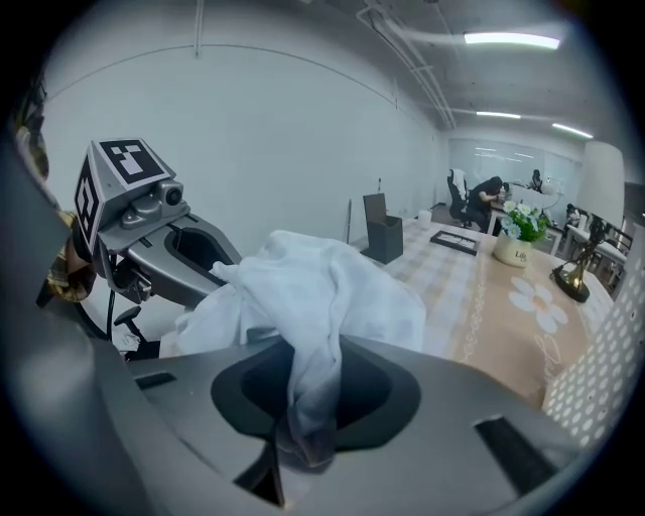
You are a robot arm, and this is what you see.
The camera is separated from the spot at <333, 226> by 1463 mm.
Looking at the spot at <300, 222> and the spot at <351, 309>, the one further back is the spot at <300, 222>.
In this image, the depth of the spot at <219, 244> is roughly 133 mm.
